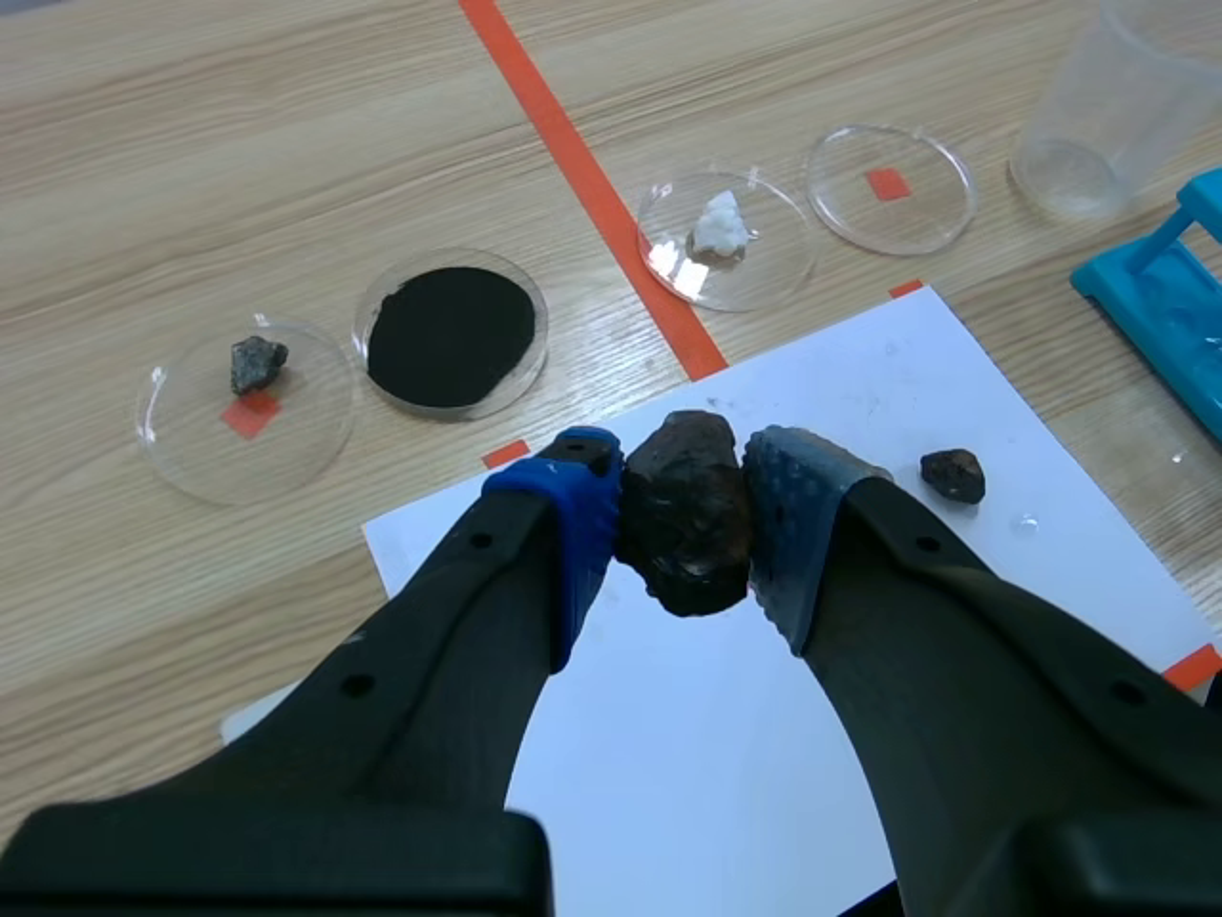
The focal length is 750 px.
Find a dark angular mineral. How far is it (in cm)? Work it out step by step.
Pixel: (684, 511)
Endpoints: (622, 508), (749, 518)
Size in the image = sqrt((749 - 622)^2 + (518 - 508)^2) = 127 px
Actual size: about 2.2 cm
Distance = focal length * actual size / size in the image = 750 * 2.2 / 127 = 13.0 cm
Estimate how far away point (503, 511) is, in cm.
11.0
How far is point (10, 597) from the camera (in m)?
0.29
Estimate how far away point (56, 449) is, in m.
0.32
